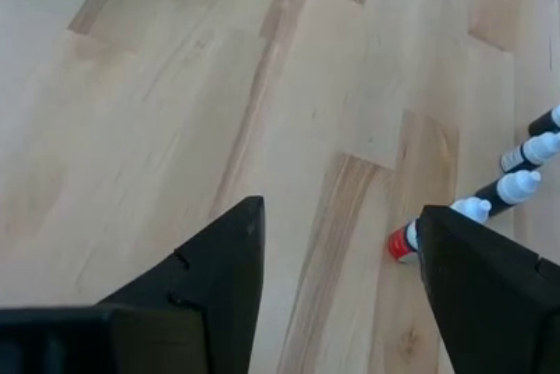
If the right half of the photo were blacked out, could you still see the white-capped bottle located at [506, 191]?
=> no
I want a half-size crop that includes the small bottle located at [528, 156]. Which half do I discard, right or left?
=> left
